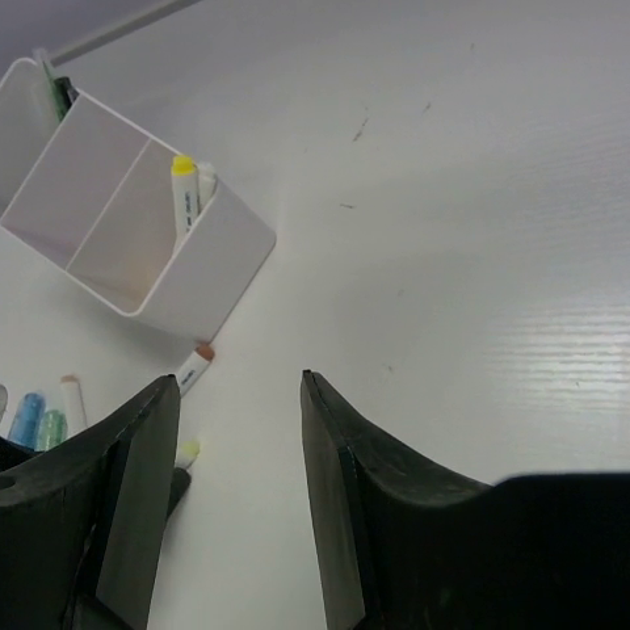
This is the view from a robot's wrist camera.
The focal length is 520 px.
Taken left-right from the claw, the yellow-capped marker @ [184, 197] is located 3 centimetres left.
